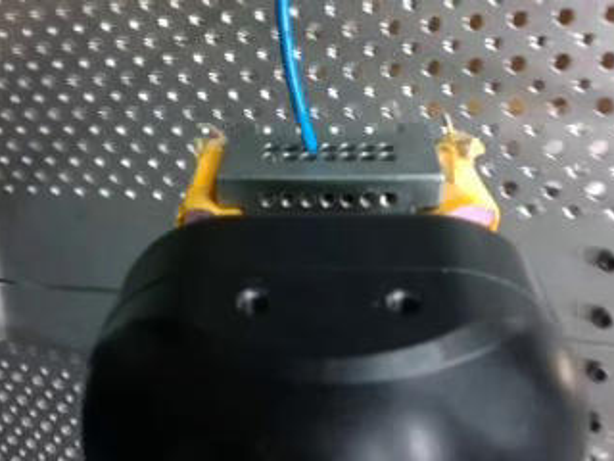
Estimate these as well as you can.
The distance from the camera to point (526, 158) is 11 inches.
Measured from the camera, the dark grey connector at (330, 171) is 5 inches away.
From where the picture was taken, point (261, 22) is about 12 inches away.
